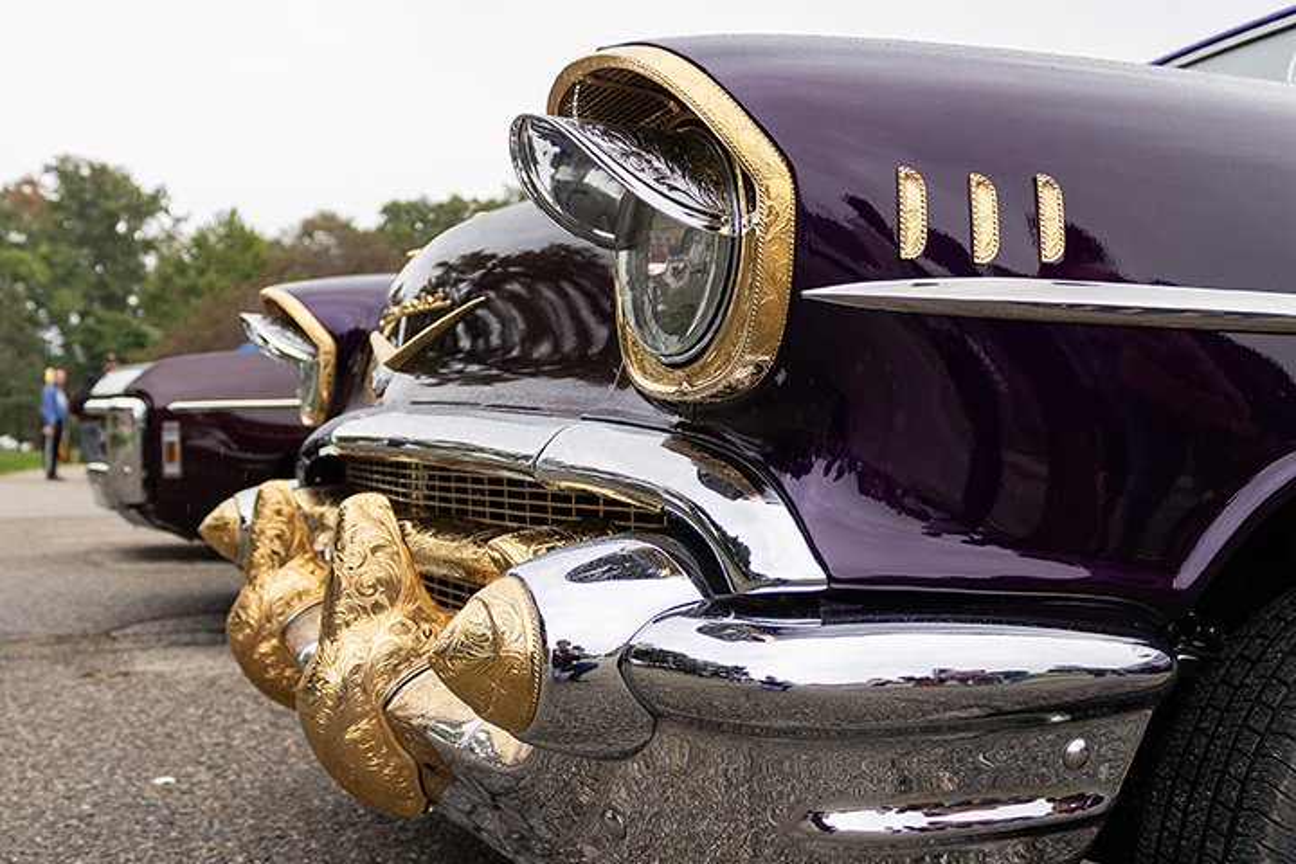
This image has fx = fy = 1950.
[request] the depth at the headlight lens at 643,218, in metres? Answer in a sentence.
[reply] The camera is separated from the headlight lens at 643,218 by 1.529 m.
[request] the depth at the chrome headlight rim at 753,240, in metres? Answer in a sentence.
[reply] The camera is separated from the chrome headlight rim at 753,240 by 1.398 m.
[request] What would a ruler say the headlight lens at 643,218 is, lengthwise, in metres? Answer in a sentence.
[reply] Measured along its longest side, the headlight lens at 643,218 is about 0.195 m.
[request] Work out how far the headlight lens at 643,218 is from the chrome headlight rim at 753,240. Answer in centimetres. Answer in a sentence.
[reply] The headlight lens at 643,218 and the chrome headlight rim at 753,240 are 15.5 cm apart.
